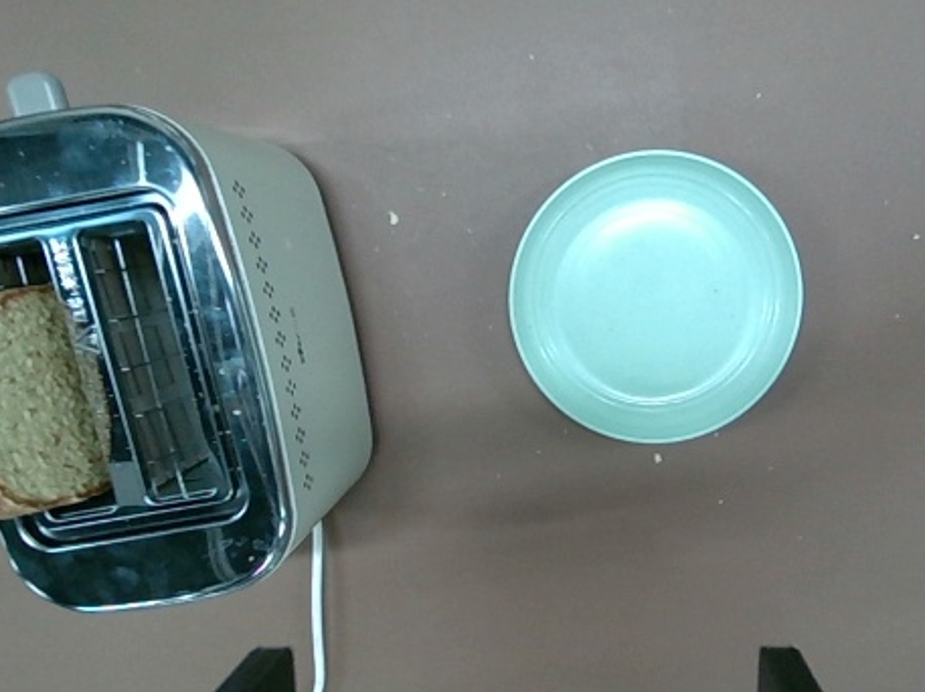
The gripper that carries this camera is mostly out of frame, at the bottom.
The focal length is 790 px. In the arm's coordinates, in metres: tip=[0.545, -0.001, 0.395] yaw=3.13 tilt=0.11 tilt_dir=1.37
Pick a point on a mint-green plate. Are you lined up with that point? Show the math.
Mint-green plate: at (656, 278)
Spot straight below the gripper: (576, 346)
Error right in the picture: about 0.056 m
Error up in the picture: about 0.047 m
Picture right, in the arm's axes = (cos(yaw), sin(yaw)) = (cos(3.13), sin(3.13)) = (-1.000, 0.012)
Picture up, in the arm's axes = (-sin(yaw), cos(yaw)) = (-0.012, -1.000)
Move = error right * picture right + error up * picture up = 0.056 * (-1.000, 0.012) + 0.047 * (-0.012, -1.000) = (-0.057, -0.046) m
Target = tip + move = (0.545, -0.001) + (-0.057, -0.046) = (0.488, -0.047) m
Length of the move = sqrt((-0.057)^2 + (-0.046)^2) = 0.073 m
Lined up (within 0.02 m)? 0.073 >= 0.02, so no
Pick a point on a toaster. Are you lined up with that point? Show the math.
Toaster: at (183, 245)
Spot straight below the gripper: (576, 346)
Error right in the picture: about -0.179 m
Error up in the picture: about 0.081 m
Picture right, in the arm's axes = (cos(yaw), sin(yaw)) = (cos(3.13), sin(3.13)) = (-1.000, 0.012)
Picture up, in the arm's axes = (-sin(yaw), cos(yaw)) = (-0.012, -1.000)
Move = error right * picture right + error up * picture up = -0.179 * (-1.000, 0.012) + 0.081 * (-0.012, -1.000) = (0.178, -0.083) m
Target = tip + move = (0.545, -0.001) + (0.178, -0.083) = (0.723, -0.084) m
Length of the move = sqrt(0.178^2 + (-0.083)^2) = 0.196 m
Lined up (within 0.02 m)? 0.196 >= 0.02, so no
